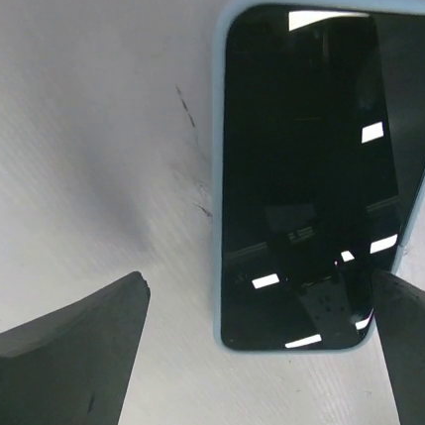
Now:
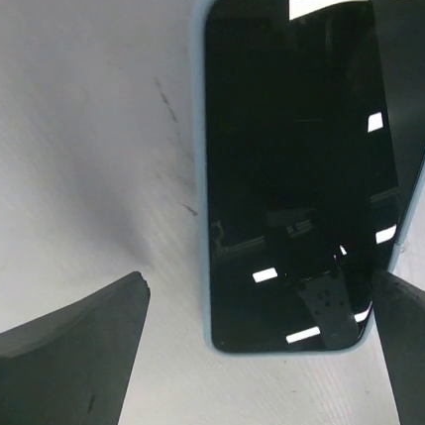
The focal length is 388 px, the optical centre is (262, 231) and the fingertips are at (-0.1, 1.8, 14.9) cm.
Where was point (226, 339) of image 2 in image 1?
[235, 337]
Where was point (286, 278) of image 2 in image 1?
[287, 283]
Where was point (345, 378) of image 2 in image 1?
[347, 378]
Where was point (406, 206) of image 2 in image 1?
[408, 212]
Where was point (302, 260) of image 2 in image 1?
[303, 265]
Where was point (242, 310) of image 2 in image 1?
[249, 309]
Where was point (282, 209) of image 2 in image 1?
[285, 216]
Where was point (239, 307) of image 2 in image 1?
[248, 305]
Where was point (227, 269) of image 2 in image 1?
[238, 269]
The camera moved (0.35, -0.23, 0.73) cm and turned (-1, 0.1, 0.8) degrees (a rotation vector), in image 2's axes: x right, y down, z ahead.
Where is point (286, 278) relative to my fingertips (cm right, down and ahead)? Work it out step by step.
In image 1: (287, 283)
Lens distortion: small
With the camera's turn undone = (287, 283) rotated by (1, -0.1, -0.8) degrees = (287, 276)
Disparity in y = 276 − 278 = -2 px, too small to triangulate
Estimated depth ≈ 15.4 cm
Right of the camera = (x − centre x) × depth ÷ focal length = (286 − 262) × 15.4 ÷ 388 = 1.0 cm
Down from the camera = (y − centre y) × depth ÷ focal length = (278 − 231) × 15.4 ÷ 388 = 1.9 cm
Offset = (right, down, depth) − fingertips = (1.0, 1.9, 15.4) − (-0.1, 1.8, 14.9) = (1.1, 0.1, 0.5) cm
Is that point where the fingertips would close? yes
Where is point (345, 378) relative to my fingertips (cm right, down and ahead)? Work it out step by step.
In image 1: (347, 378)
Lens distortion: small
With the camera's turn undone = (347, 378) rotated by (1, -0.1, -0.8) degrees = (348, 369)
Disparity in y = 369 − 378 = -9 px, too small to triangulate
Estimated depth ≈ 21.7 cm
Right of the camera = (x − centre x) × depth ÷ focal length = (345 − 262) × 21.7 ÷ 388 = 4.6 cm
Down from the camera = (y − centre y) × depth ÷ focal length = (378 − 231) × 21.7 ÷ 388 = 8.2 cm
Offset = (right, down, depth) − fingertips = (4.6, 8.2, 21.7) − (-0.1, 1.8, 14.9) = (4.7, 6.4, 6.8) cm
Is that point where the fingertips would close? no
